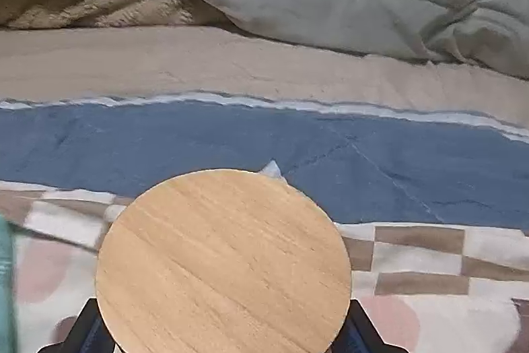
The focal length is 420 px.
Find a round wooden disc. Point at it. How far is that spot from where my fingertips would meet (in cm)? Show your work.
Where the fingertips would meet: at (228, 316), depth ≈ 12.9 cm
Round wooden disc: at (222, 273), depth ≈ 10.2 cm
Forward = object depth - fingertip depth = 10.2 - 12.9 = -2.7 cm
Right of the fingertips ≈ -0.2 cm
Down from the fingertips ≈ -1.9 cm
Total distance = √(forward² + right² + down²) = √((-2.7)² + (-0.2)² + (-1.9)²) = 3.3 cm
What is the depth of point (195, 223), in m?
0.111
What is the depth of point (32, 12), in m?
0.453
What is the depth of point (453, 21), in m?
0.327
